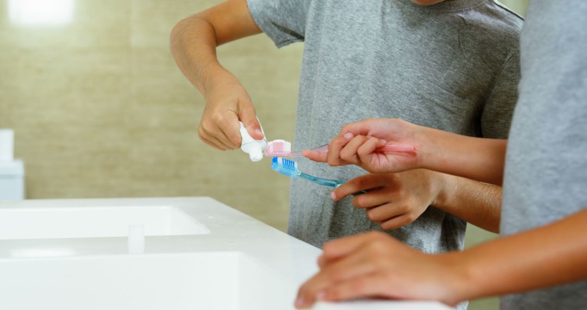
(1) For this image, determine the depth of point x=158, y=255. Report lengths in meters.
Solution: 0.904 meters.
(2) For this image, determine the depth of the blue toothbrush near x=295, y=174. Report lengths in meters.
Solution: 1.083 meters.
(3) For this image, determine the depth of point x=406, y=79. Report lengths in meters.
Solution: 1.181 meters.
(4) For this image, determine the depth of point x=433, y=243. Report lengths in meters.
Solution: 1.210 meters.
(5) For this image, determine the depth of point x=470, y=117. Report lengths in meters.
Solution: 1.176 meters.
